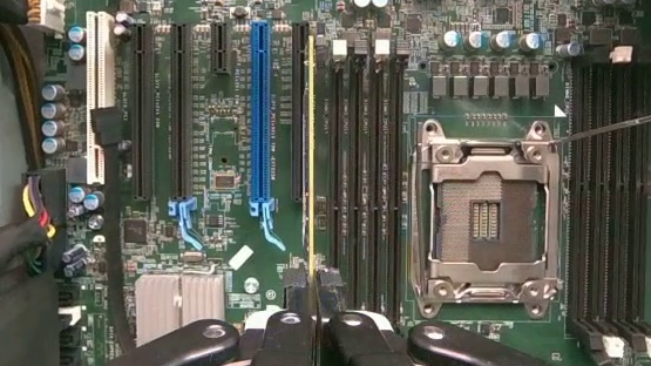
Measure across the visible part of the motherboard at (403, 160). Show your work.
Real size ≈ 31.2 cm
Opposite edges: (48, 160), (648, 160)
Apparent size = 648 − 48 = 600 px
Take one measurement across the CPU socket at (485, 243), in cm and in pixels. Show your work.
Real size ≈ 8.4 cm
Opposite edges: (485, 302), (487, 139)
Apparent size = √((487 − 485)² + (302 − 139)²) = 163 px
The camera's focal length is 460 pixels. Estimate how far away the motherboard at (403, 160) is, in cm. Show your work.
Depth = focal length × real size / apparent size = 460 × 31.2 / 600 = 23.9 cm
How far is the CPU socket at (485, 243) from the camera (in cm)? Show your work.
Depth = focal length × real size / apparent size = 460 × 8.4 / 163 = 23.7 cm
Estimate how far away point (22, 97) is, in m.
0.230
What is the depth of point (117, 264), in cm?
23.8
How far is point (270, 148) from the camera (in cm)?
23.7
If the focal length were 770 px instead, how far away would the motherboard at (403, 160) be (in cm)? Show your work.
Depth = focal length × real size / apparent size = 770 × 31.2 / 600 = 40.0 cm
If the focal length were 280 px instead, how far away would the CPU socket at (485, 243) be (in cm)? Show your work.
Depth = focal length × real size / apparent size = 280 × 8.4 / 163 = 14.4 cm
